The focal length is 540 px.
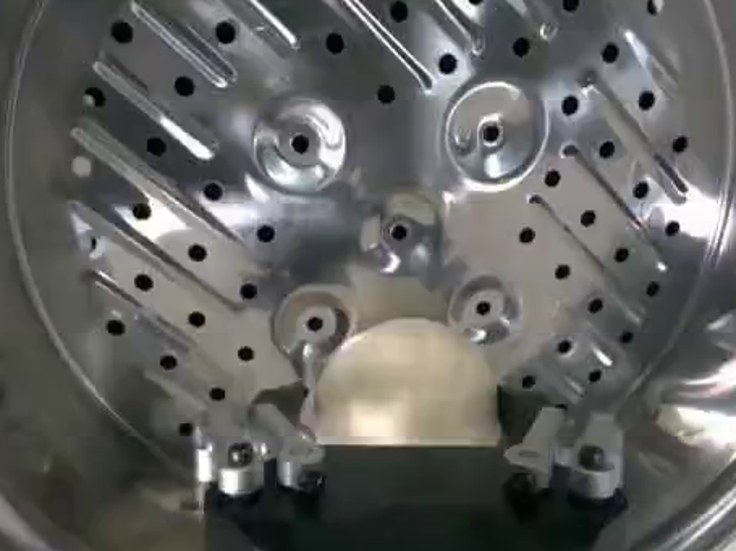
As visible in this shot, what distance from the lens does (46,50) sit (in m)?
0.17

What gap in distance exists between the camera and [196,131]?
7.51 inches

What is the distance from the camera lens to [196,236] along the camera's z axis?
8.05 inches

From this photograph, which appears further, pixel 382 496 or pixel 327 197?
pixel 327 197

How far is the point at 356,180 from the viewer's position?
20.4cm

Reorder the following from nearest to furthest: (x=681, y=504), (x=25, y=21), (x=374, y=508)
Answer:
(x=374, y=508) < (x=25, y=21) < (x=681, y=504)

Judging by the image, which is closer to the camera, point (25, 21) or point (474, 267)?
point (25, 21)

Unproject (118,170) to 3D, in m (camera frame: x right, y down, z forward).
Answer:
(-0.089, -0.038, 0.192)

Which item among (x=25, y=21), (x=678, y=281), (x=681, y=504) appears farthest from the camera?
(x=678, y=281)

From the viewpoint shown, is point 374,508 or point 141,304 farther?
point 141,304

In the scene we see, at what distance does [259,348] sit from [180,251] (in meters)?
0.05

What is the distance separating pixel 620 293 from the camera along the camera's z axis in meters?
0.23

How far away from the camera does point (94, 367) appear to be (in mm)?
216

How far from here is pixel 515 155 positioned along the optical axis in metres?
0.21

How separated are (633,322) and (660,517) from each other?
82mm

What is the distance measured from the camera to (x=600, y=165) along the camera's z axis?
212mm

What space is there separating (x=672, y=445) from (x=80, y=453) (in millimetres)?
230

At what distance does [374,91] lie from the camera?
19.3cm

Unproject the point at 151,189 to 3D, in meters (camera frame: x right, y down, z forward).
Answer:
(-0.079, -0.031, 0.196)

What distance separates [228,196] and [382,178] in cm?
5.8

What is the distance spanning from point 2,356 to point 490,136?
0.19 m

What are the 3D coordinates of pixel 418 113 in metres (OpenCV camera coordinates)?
(0.019, -0.059, 0.197)

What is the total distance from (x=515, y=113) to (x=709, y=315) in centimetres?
12.3
